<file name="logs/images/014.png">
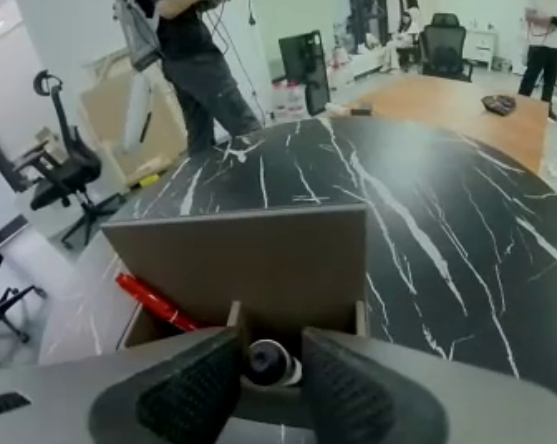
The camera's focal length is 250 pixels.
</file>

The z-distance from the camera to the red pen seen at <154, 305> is 17.7 centimeters.
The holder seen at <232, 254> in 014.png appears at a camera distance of 14.3 centimeters.
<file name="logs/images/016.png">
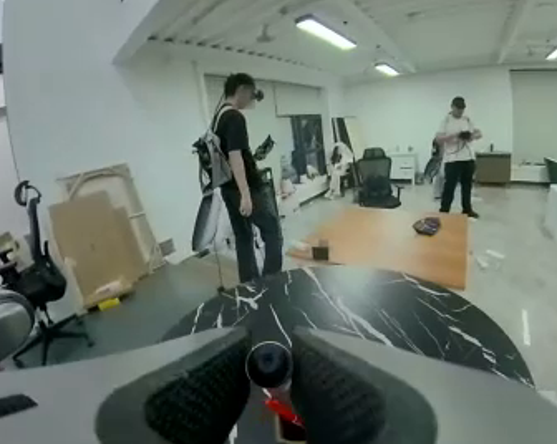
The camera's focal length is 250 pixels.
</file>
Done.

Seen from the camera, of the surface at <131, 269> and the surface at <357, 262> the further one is the surface at <131, 269>.
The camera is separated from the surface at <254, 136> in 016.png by 429.4 centimeters.
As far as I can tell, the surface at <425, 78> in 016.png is 446.6 centimeters from the camera.
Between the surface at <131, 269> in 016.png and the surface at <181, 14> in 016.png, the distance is 285.9 centimeters.
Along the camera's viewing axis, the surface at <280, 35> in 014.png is 305.4 centimeters out.
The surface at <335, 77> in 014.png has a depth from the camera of 353.3 centimeters.
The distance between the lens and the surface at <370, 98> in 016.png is 526.2 centimeters.
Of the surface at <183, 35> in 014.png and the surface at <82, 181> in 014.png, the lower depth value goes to the surface at <183, 35> in 014.png.
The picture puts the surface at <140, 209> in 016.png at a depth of 267.9 centimeters.
